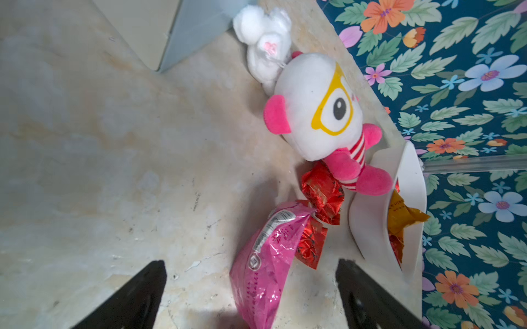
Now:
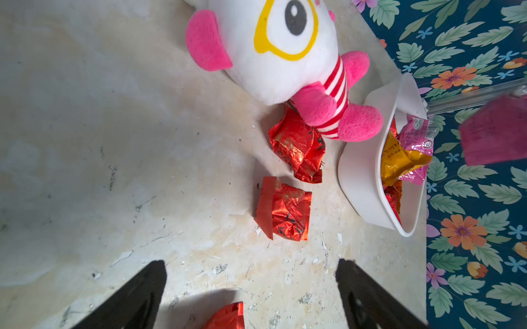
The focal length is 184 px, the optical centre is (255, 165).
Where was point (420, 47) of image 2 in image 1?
[418, 117]
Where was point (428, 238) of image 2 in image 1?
[424, 292]
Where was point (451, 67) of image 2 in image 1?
[444, 137]
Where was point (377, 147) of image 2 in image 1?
[385, 200]
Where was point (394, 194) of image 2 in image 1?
[397, 243]
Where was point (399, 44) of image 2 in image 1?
[401, 113]
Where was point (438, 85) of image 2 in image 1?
[433, 150]
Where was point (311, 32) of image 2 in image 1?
[348, 118]
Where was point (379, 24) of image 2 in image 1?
[385, 95]
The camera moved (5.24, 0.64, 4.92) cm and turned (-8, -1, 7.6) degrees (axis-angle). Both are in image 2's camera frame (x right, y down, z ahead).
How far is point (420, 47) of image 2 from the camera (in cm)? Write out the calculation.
In image 1: (418, 117)
Lens distortion: small, but non-square pixels can throw off triangulation
Depth: about 45.5 cm
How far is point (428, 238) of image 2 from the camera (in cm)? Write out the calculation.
In image 1: (424, 292)
Lens distortion: small, but non-square pixels can throw off triangulation
Depth: about 59.6 cm
